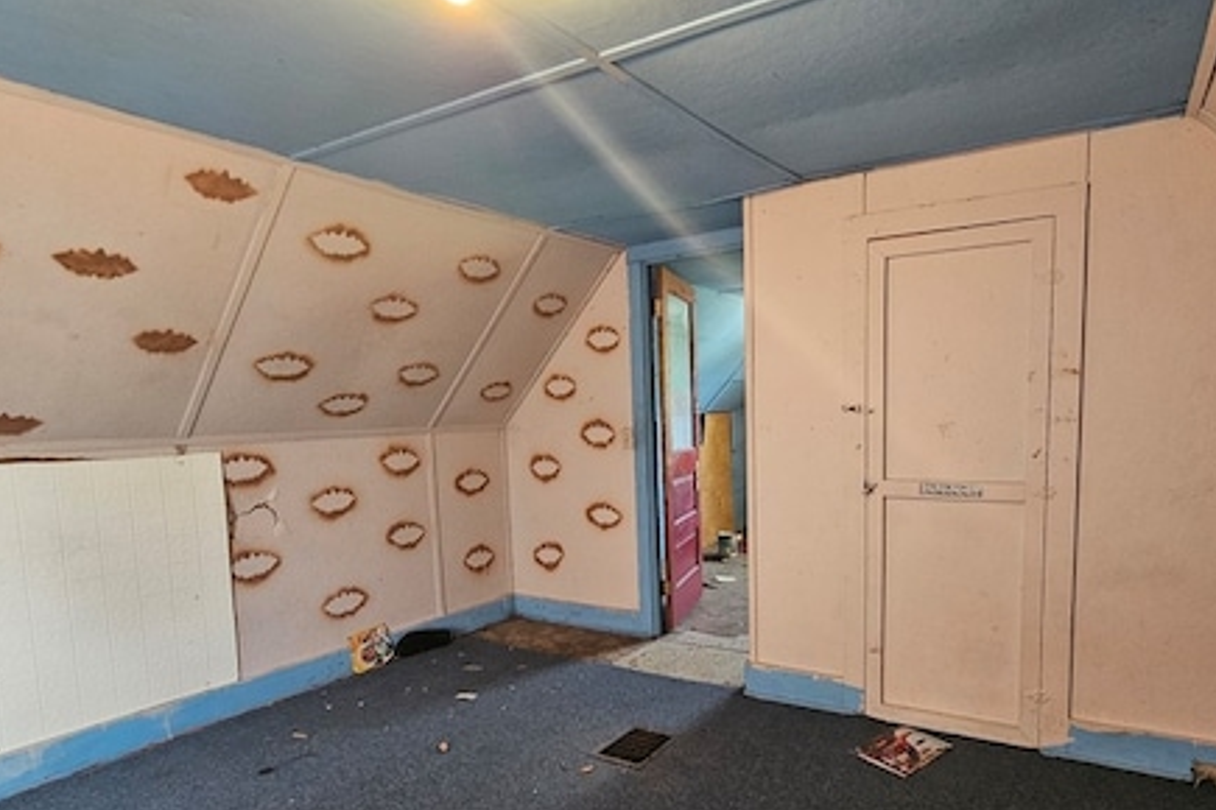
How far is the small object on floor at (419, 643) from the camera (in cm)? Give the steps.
Edges: (392, 648), (453, 633)
Real size ≈ 33.6 cm
Size in the image = sqrt((453 - 392)^2 + (648 - 633)^2) = 63 px
Focal length ≈ 690 px
Depth = focal length * real size / size in the image = 690 * 33.6 / 63 = 368.0 cm
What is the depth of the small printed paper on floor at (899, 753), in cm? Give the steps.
Edges: (856, 756), (952, 745)
Real size ≈ 34.7 cm
Size in the image = sqrt((952 - 856)^2 + (756 - 745)^2) = 97 px
Depth = focal length * real size / size in the image = 690 * 34.7 / 97 = 246.8 cm
